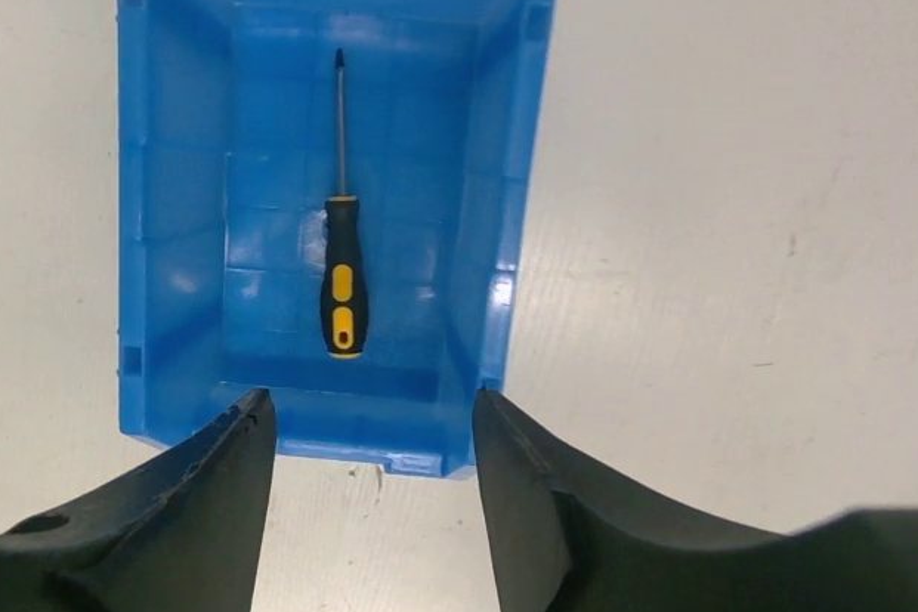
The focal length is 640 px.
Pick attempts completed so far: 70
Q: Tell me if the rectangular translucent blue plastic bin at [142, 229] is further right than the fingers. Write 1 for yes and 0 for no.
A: 0
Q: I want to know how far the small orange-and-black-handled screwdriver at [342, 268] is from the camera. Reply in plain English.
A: It's about 328mm away.
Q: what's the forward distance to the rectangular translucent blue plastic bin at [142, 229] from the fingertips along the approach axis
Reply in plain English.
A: That'd be 98mm.
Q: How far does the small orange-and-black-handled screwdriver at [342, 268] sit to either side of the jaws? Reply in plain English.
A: That's 18mm left.
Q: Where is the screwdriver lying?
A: Inside the blue bin
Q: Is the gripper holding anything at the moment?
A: No, its jaws are open with nothing held between them.
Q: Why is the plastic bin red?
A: It isn't red; it's blue.
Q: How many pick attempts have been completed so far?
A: So far, 70 pick attempts have been completed.
